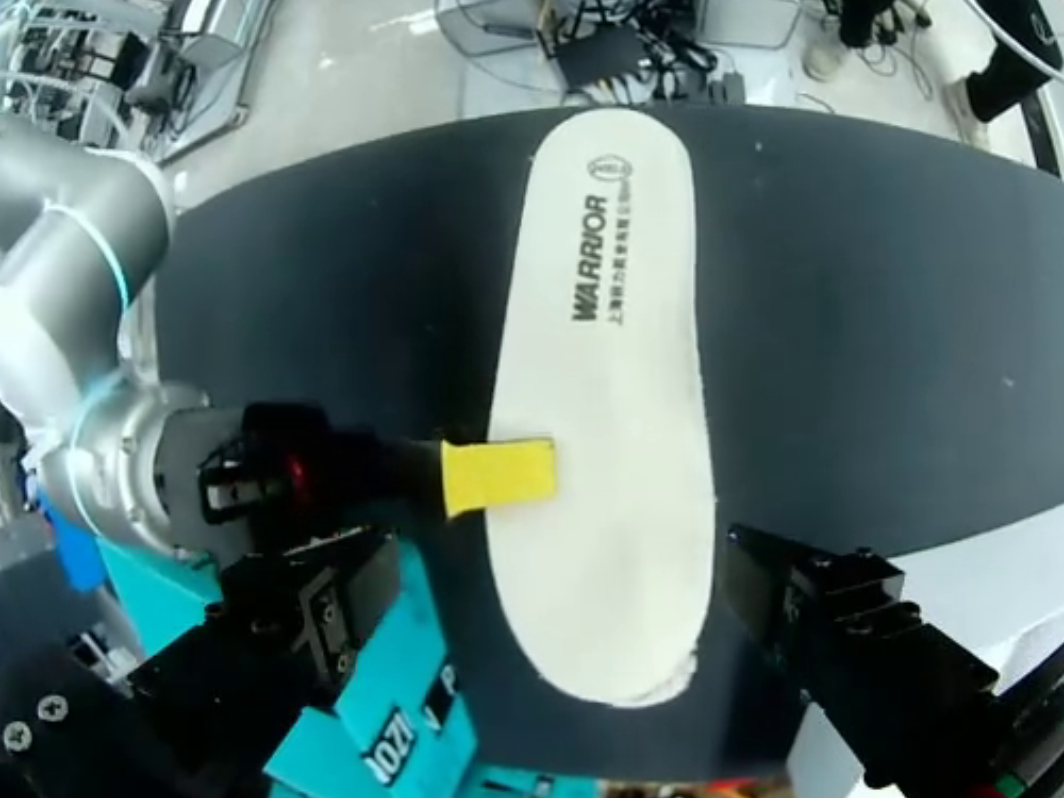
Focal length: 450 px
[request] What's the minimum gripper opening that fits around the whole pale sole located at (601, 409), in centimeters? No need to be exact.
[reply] about 8 centimeters
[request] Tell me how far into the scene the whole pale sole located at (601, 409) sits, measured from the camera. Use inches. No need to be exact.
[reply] about 6 inches
